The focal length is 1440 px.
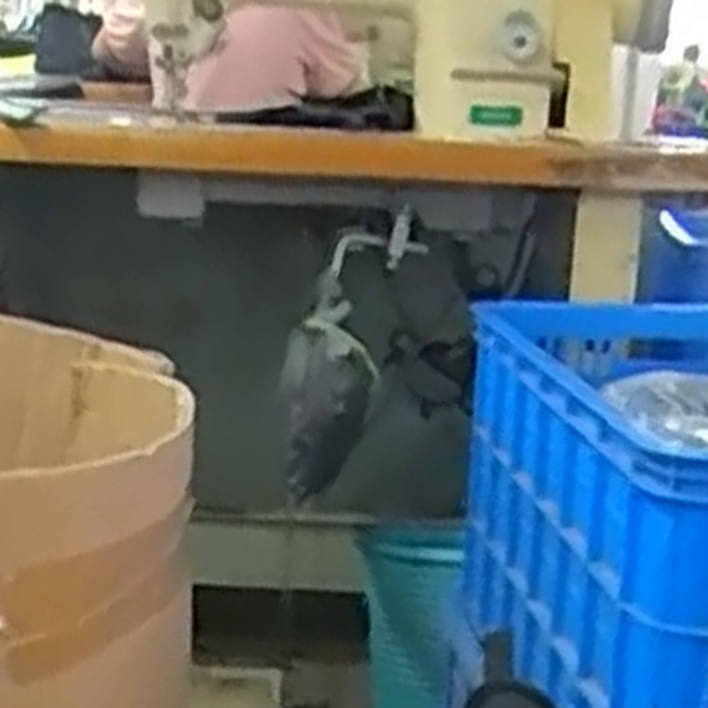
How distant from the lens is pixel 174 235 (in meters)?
1.847

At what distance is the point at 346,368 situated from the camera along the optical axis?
5.024 ft

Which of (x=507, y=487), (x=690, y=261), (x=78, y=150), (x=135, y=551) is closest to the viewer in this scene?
(x=135, y=551)

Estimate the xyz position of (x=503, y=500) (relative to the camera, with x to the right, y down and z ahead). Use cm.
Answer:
(13.5, 13.1, 129.5)

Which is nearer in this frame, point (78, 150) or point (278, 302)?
point (78, 150)

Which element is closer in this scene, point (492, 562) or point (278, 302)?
point (492, 562)

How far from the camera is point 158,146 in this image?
147.8 cm

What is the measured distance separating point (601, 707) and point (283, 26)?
1.918m

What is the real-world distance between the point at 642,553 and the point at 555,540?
227 mm

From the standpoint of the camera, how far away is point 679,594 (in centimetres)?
92.0

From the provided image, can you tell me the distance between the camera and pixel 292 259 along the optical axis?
69.64 inches

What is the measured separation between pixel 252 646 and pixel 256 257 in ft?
1.928

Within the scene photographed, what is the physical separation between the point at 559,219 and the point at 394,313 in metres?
0.382

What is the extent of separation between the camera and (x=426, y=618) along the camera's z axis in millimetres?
1608

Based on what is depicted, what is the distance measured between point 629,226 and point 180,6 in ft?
1.760

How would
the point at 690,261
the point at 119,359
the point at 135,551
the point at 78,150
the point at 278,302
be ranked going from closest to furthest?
the point at 135,551 → the point at 119,359 → the point at 78,150 → the point at 278,302 → the point at 690,261

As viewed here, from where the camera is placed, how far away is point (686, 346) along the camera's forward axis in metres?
1.466

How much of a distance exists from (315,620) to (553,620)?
898 mm

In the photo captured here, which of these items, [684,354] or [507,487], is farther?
[684,354]

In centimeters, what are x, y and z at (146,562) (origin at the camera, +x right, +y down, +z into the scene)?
(-11.0, 11.1, 76.1)

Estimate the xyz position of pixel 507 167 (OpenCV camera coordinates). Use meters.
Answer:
(0.156, -0.189, 1.486)

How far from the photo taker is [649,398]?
44.67 inches

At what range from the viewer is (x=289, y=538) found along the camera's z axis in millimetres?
1828
